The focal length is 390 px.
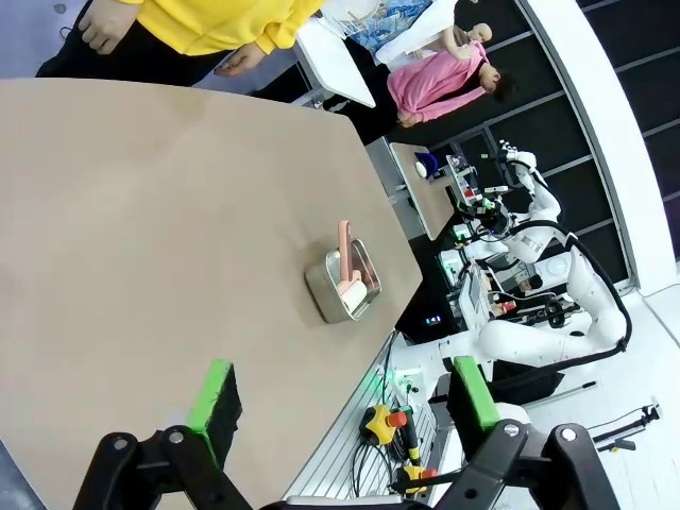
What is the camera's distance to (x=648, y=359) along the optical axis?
99.48 inches

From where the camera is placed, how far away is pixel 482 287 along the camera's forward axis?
2780 millimetres

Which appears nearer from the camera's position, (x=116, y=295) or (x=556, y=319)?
(x=116, y=295)

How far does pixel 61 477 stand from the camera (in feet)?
0.75

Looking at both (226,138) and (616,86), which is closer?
(226,138)

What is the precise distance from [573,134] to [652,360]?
2634 millimetres

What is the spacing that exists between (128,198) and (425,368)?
945 millimetres

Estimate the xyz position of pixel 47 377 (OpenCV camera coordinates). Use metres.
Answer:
(-0.254, 0.102, 0.257)

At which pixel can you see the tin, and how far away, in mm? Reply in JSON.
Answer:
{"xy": [327, 292], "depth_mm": 636}

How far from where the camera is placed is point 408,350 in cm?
115.8

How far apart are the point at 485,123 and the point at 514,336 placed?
405.5 centimetres

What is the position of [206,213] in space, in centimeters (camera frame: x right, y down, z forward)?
(-18.3, -6.6, 51.0)

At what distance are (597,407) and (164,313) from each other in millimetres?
3221

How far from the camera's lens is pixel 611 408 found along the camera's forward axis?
7.596 ft

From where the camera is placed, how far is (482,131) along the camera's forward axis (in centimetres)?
435.1

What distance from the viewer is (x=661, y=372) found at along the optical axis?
2281mm

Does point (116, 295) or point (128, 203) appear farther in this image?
point (128, 203)

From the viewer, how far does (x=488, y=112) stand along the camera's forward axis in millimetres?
4251
